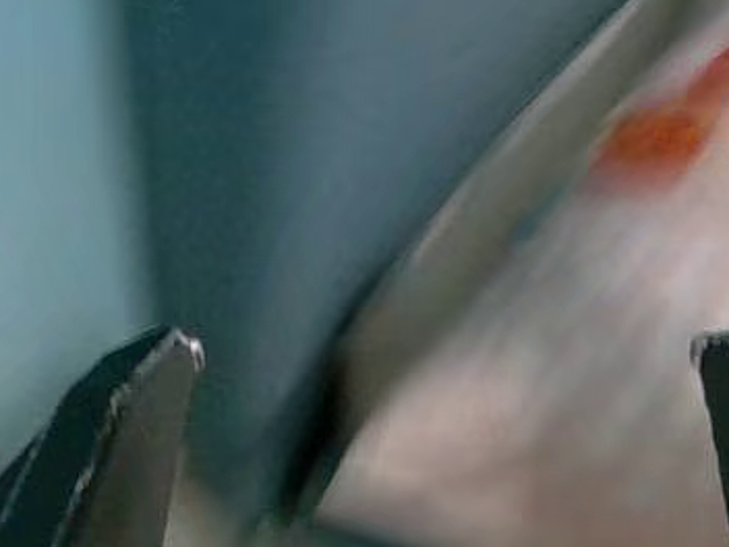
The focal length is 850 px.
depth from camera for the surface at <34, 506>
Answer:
8 centimetres
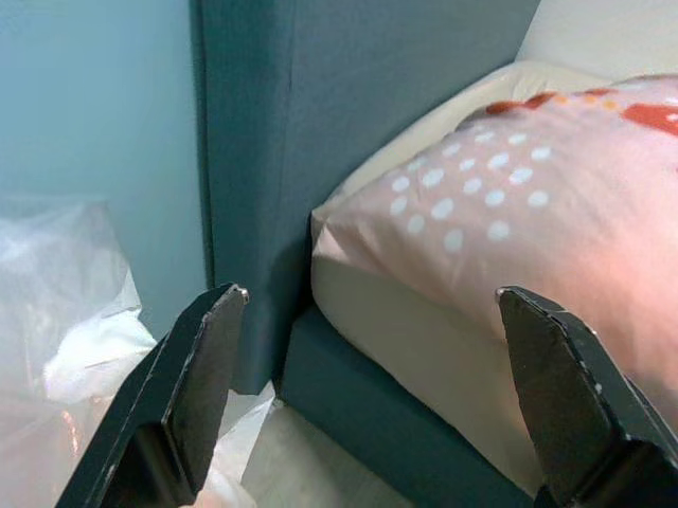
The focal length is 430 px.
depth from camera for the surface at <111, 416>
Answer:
7 centimetres
